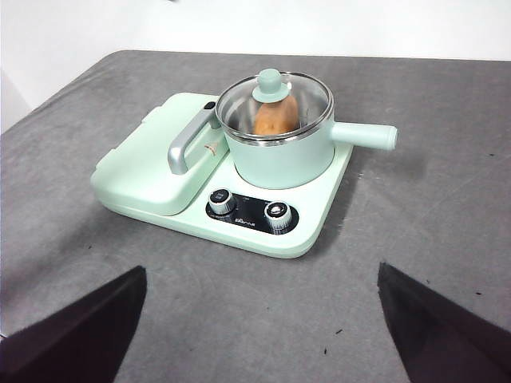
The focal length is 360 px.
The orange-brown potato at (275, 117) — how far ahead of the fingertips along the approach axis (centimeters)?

37.4 cm

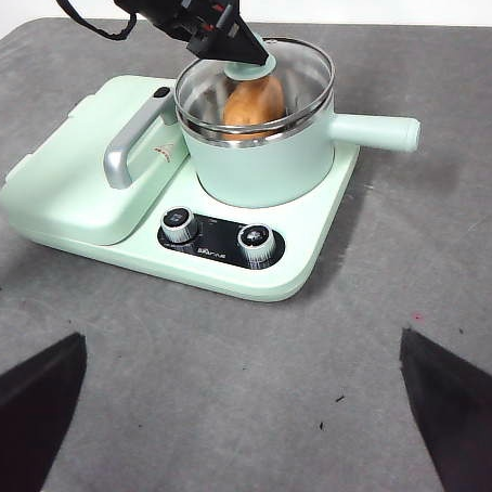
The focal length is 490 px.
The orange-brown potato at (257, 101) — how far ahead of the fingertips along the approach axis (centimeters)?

37.4 cm

